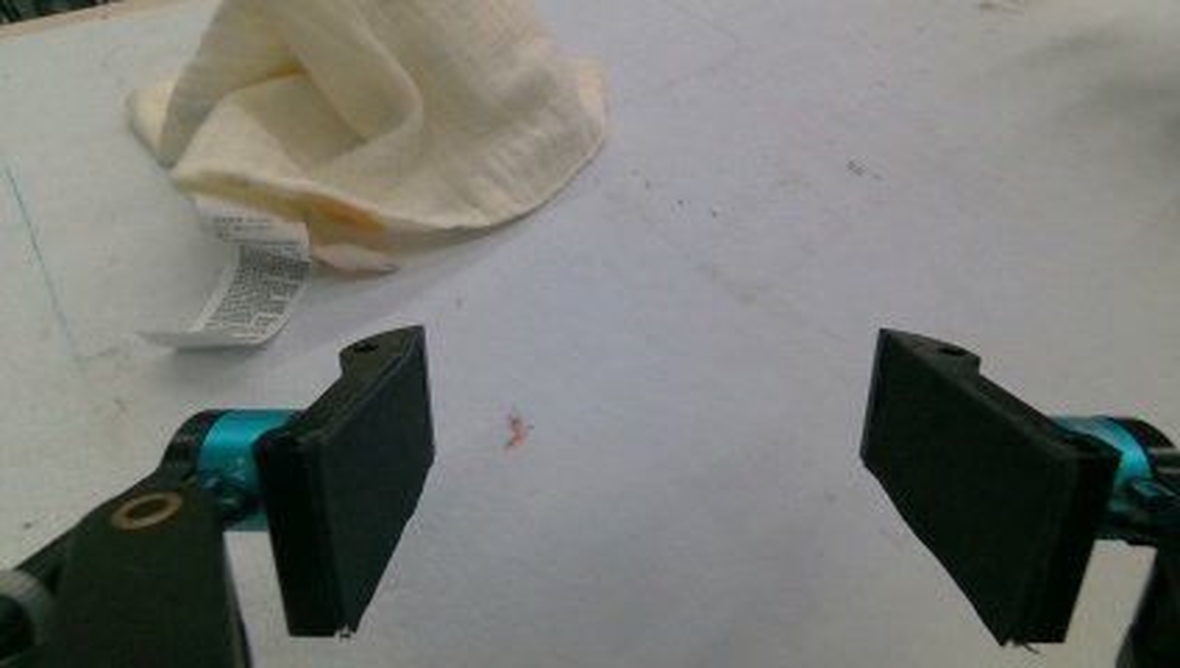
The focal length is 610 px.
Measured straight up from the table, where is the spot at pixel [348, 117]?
roughly 1.1 in
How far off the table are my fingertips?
roughly 2.3 in
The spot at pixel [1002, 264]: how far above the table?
roughly 0.0 in
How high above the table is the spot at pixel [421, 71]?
roughly 1.6 in
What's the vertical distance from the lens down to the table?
roughly 5.8 in
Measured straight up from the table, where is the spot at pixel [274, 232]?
roughly 0.9 in
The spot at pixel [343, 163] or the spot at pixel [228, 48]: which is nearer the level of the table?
the spot at pixel [343, 163]
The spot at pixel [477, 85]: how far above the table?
roughly 1.4 in
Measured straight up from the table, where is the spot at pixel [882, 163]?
roughly 0.0 in
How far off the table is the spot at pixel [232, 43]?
roughly 1.8 in
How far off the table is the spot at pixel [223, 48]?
roughly 1.7 in
